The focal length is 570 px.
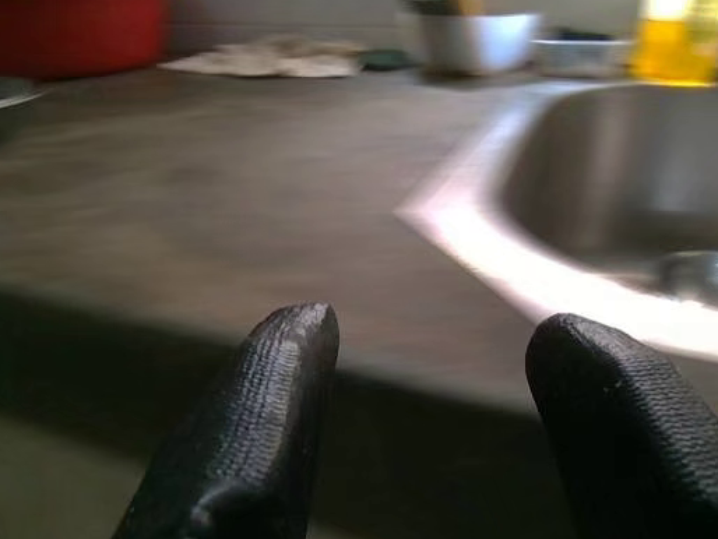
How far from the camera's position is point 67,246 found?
22.6 centimetres

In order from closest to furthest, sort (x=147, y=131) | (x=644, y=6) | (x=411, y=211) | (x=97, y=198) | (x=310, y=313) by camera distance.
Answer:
(x=310, y=313) → (x=411, y=211) → (x=97, y=198) → (x=147, y=131) → (x=644, y=6)

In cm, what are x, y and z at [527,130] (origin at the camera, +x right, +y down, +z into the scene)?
(11.2, -9.3, 37.2)

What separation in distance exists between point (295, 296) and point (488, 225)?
88 millimetres

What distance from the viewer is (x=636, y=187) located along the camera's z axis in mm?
524

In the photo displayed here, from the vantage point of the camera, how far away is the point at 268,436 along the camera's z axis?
0.063 m

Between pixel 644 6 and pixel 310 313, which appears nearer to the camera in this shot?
pixel 310 313

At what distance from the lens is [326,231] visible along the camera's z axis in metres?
0.227

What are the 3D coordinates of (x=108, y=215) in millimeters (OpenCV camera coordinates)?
(-109, -23, 254)

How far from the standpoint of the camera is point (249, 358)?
0.076 metres

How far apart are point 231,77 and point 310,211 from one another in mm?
392

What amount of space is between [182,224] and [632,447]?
0.210 meters

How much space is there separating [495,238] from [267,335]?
0.486ft

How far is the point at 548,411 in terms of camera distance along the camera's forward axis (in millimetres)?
93

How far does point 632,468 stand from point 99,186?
28.4 cm

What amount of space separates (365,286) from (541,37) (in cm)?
50.3

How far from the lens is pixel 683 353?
0.467 feet

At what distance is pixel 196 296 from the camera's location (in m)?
0.185

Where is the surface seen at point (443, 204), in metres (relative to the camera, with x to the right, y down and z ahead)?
(0.037, -0.028, 0.248)

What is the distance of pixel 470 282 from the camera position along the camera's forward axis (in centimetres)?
18.3

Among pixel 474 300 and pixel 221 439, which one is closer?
pixel 221 439

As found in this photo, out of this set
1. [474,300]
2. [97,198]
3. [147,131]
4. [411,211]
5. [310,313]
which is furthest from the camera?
[147,131]
